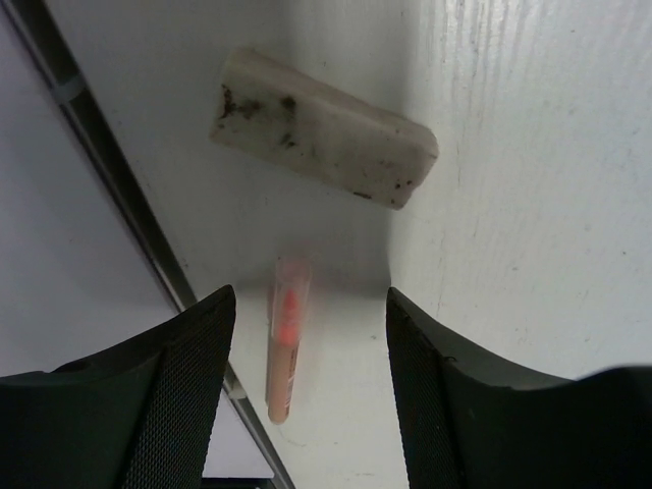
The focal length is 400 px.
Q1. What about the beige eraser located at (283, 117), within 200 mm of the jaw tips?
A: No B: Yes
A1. B: Yes

